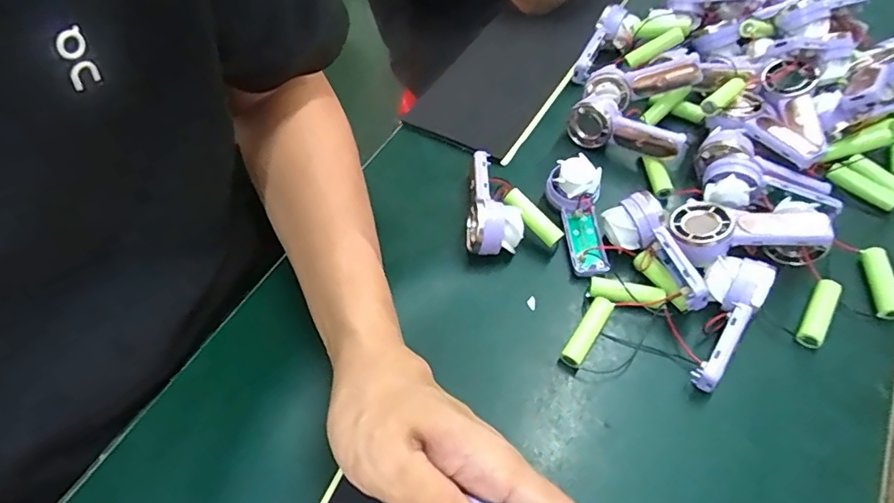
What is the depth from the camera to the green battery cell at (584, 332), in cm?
35.2
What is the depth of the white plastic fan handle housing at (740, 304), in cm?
34.2
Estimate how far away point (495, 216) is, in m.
0.38
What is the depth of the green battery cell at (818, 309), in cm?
35.3
